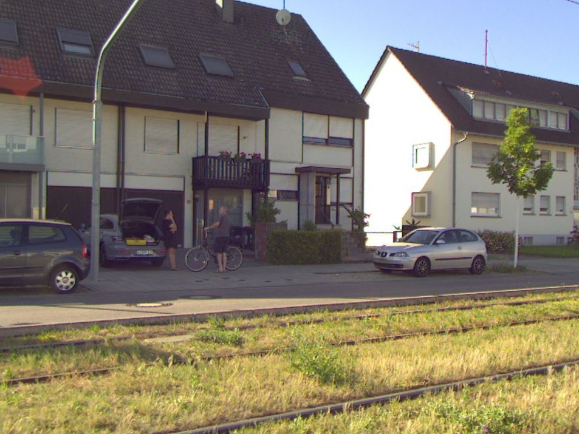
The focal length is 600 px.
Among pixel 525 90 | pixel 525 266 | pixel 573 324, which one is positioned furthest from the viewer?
pixel 525 90

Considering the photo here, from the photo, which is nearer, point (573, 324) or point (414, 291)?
point (573, 324)

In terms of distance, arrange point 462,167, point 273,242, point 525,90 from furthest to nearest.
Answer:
point 525,90
point 462,167
point 273,242

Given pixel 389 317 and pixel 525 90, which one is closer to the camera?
pixel 389 317

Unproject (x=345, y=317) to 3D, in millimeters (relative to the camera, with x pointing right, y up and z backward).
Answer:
(771, -1360, -8472)

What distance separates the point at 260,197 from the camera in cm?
2388

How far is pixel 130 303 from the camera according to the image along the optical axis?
9.80m

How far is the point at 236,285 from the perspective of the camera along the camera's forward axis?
13132mm

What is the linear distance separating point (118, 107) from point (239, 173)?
533cm

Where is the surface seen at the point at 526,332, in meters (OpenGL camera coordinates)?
(2.96, -1.40, -7.73)

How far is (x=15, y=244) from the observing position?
11482 millimetres

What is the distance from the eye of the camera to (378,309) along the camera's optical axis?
9555 millimetres

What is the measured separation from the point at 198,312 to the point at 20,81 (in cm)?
1416

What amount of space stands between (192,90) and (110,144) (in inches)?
147

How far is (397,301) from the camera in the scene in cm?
1057

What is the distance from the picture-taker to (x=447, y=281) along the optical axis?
1461cm

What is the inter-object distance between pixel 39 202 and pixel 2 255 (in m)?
10.00

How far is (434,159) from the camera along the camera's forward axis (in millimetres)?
33165

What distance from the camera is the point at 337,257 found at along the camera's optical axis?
822 inches

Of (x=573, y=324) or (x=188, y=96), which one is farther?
(x=188, y=96)

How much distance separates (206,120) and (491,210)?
59.1 ft

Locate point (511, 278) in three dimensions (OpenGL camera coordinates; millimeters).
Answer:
(5543, -1497, -15400)

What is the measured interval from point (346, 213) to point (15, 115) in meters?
15.2
